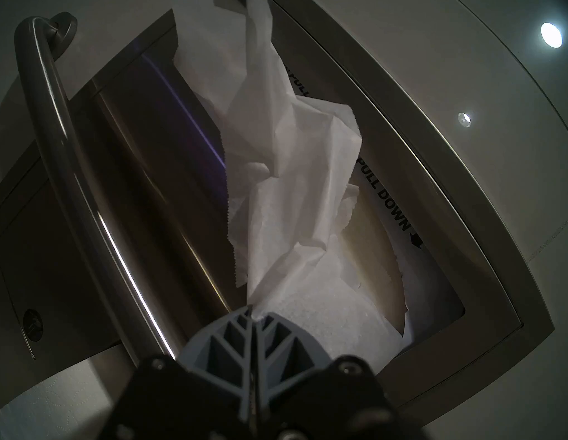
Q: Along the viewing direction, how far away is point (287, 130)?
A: Approximately 5.7 in.
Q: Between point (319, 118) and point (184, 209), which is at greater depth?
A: My answer is point (184, 209).
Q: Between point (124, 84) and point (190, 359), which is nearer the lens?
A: It looks like point (190, 359) is nearer.
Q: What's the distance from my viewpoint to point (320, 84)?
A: 8.6 in, roughly.
